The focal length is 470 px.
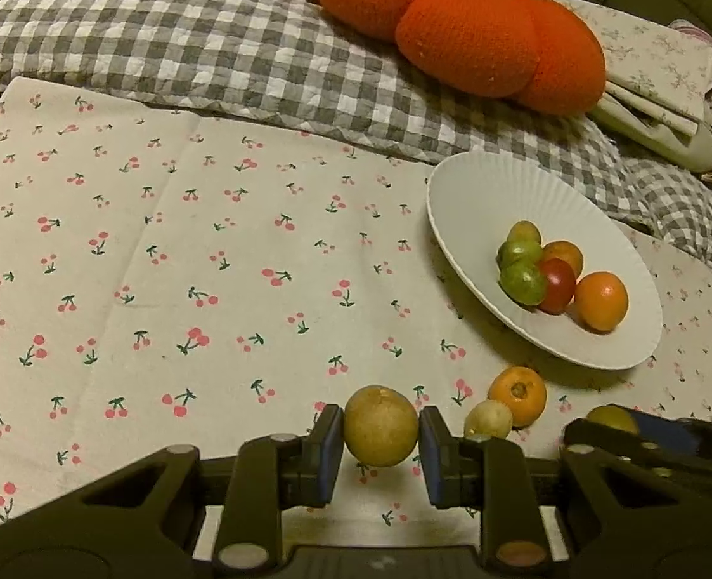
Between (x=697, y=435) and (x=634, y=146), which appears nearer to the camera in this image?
(x=697, y=435)

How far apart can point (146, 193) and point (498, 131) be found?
0.323 meters

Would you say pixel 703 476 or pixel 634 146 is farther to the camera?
pixel 634 146

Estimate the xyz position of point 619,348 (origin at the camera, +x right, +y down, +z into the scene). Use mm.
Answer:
(184, 40, 292)

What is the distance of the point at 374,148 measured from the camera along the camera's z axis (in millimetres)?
398

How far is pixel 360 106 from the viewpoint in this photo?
38.4 centimetres

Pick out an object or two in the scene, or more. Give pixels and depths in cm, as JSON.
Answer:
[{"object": "cherry-print tablecloth", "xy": [166, 273], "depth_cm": 26.0}, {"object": "large orange pumpkin-shaped cushion", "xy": [451, 11], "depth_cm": 34.3}, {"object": "grey checked blanket", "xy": [166, 25], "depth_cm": 34.1}, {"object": "round yellow-brown fruit", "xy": [381, 433], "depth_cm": 14.3}]

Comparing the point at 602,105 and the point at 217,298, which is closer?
the point at 217,298

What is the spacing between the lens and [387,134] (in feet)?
1.279

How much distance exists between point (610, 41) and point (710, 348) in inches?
19.53

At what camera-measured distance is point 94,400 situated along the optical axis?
0.655ft

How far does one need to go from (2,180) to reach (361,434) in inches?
11.98

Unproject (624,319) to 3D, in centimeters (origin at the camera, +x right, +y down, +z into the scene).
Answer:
(20.7, 2.2, 32.4)

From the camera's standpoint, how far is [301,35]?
38.2cm

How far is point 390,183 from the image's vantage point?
378 millimetres

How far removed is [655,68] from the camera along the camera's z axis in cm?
55.2

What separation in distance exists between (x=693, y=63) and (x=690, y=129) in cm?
14.3

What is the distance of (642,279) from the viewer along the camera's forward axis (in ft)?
1.153
